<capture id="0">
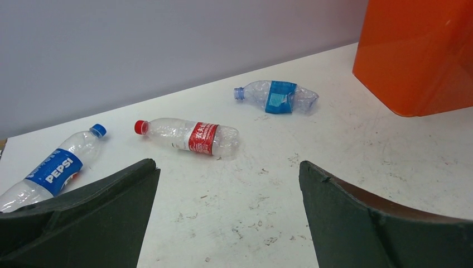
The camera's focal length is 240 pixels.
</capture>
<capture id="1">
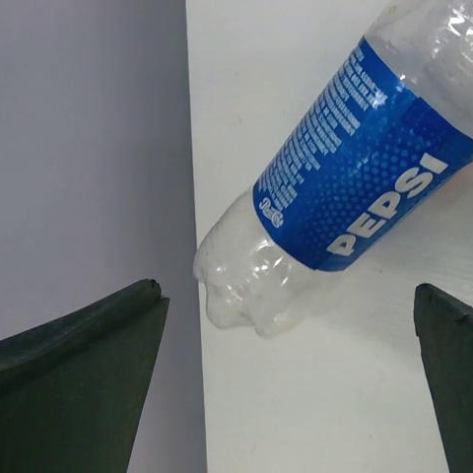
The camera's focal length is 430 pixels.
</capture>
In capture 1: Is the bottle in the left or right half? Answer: right
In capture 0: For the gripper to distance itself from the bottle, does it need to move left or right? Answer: right
